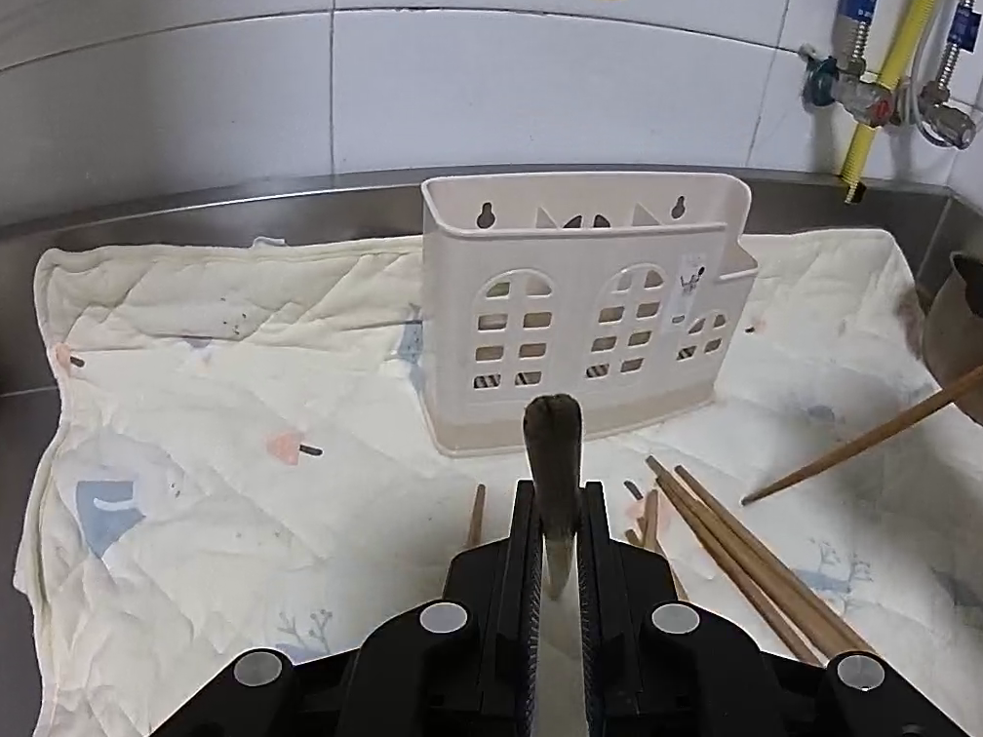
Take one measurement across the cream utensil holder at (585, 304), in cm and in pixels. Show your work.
Real size ≈ 14.2 cm
Edge pixels: (585, 172), (588, 420)
Apparent size = √((588 − 585)² + (420 − 172)²) = 248 px
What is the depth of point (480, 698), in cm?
6.8
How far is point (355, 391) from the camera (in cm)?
36.1
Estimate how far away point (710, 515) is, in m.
0.32
